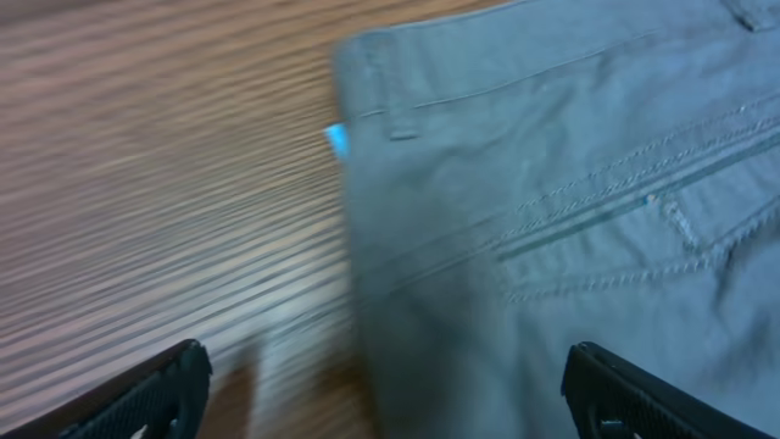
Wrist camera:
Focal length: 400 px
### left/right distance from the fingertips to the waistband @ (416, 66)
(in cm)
Around 1.2 cm right.

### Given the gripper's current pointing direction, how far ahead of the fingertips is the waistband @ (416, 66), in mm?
Around 116 mm to go.

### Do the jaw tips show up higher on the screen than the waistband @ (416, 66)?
No.

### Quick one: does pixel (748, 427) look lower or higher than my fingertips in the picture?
Pixel (748, 427) is lower in the picture.

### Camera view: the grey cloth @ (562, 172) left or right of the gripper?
Right, I think.

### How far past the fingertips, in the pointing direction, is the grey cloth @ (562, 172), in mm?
90 mm more.

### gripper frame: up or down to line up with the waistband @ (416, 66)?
You'd move up.

